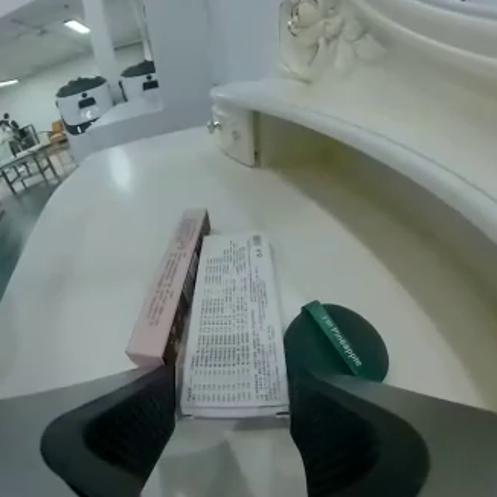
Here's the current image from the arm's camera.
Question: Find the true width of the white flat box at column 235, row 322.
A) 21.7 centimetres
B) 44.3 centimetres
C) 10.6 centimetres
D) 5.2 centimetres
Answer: D

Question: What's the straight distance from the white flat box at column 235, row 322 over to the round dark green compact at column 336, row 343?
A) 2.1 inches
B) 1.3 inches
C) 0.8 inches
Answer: A

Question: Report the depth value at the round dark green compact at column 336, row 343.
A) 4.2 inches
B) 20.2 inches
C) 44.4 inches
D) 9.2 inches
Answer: A

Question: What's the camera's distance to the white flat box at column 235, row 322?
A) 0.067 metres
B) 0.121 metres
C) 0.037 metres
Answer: B

